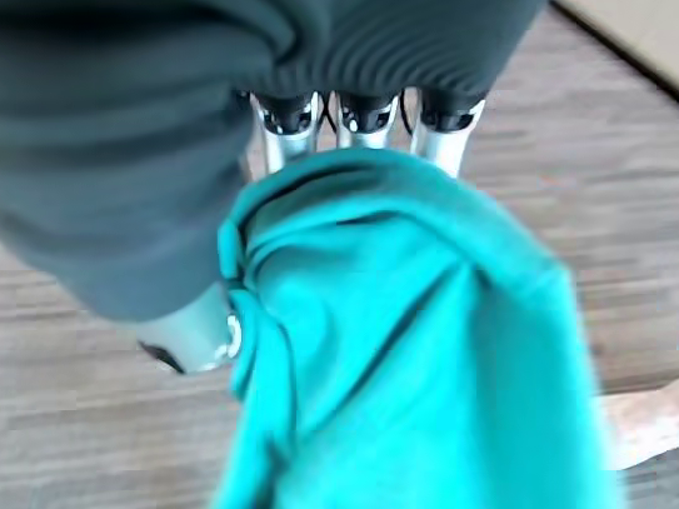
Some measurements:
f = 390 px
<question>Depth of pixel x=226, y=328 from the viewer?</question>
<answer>0.091 m</answer>
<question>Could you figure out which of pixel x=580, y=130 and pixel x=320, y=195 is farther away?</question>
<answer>Pixel x=580, y=130</answer>
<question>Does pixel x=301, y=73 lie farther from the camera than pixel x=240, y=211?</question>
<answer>No</answer>
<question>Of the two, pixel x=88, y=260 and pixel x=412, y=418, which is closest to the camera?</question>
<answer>Pixel x=88, y=260</answer>
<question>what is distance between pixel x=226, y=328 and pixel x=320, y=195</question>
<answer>0.044 m</answer>
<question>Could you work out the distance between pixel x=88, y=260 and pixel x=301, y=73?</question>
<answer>0.046 m</answer>
